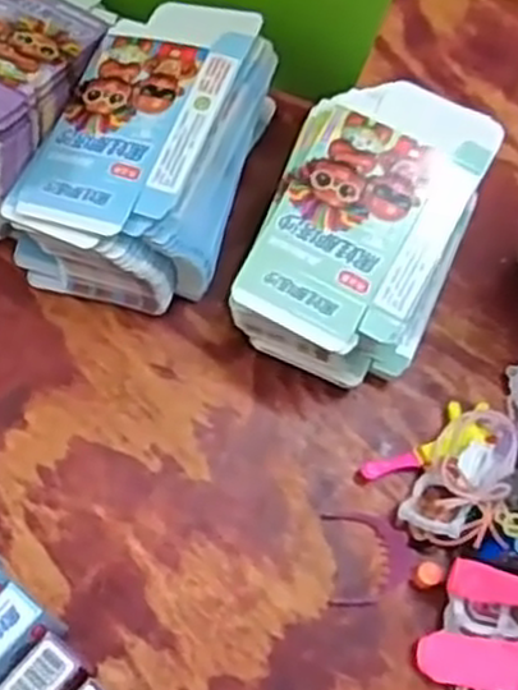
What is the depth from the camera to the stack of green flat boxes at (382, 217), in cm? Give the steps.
Edge pixels: (423, 88), (299, 369)
Physical size parallel to the image plane ~ 17.0 cm
Size in the image = sqrt((423 - 299)**2 + (369 - 88)**2) = 307 px
Focal length ~ 920 px
Distance = focal length * physical size / size in the image = 920 * 17.0 / 307 = 50.9 cm
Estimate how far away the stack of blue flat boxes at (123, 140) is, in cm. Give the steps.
Edge pixels: (194, 5), (85, 299)
Physical size parallel to the image plane ~ 17.5 cm
Size in the image = sqrt((194 - 85)**2 + (299 - 5)**2) = 314 px
Distance = focal length * physical size / size in the image = 920 * 17.5 / 314 = 51.3 cm
